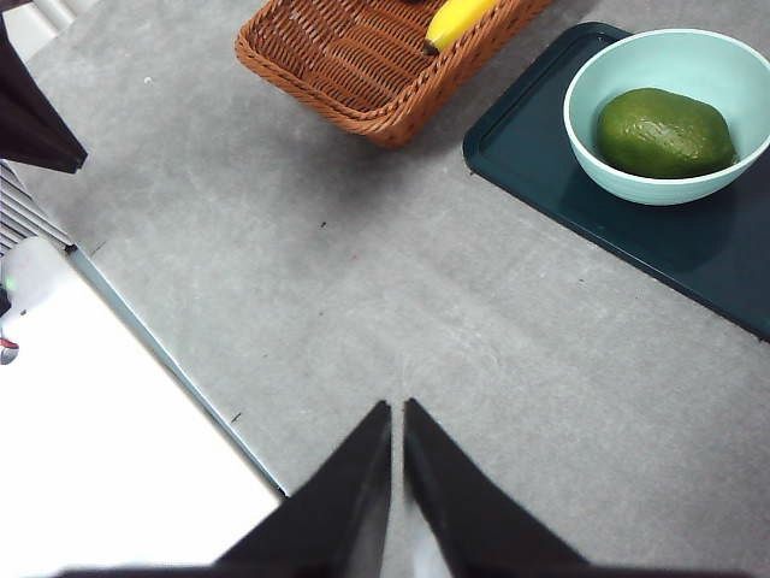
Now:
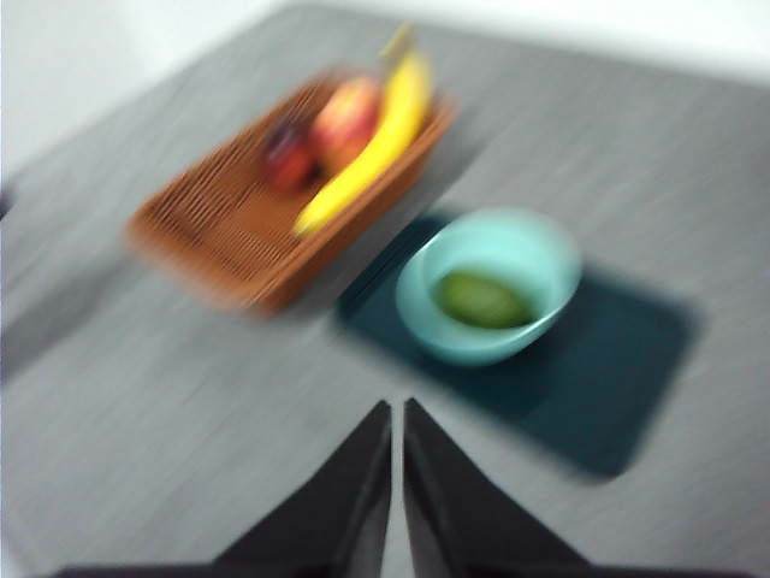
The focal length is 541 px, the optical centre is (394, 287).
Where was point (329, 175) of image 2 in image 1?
out of view
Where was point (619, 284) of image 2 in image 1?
out of view
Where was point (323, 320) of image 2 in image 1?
[455, 154]
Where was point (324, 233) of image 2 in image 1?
[462, 42]
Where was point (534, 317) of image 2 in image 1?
[733, 149]
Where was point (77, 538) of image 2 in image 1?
[218, 363]
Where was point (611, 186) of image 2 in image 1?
out of view
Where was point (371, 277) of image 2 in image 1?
[511, 101]
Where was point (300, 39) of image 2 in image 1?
out of view
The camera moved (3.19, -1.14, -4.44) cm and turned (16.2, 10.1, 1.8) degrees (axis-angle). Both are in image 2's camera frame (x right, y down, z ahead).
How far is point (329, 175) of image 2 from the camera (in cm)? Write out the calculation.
In image 1: out of view, so can't triangulate
Estimated depth ≈ 56.9 cm
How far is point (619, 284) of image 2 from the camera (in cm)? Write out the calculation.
In image 1: out of view, so can't triangulate
Estimated depth ≈ 45.6 cm
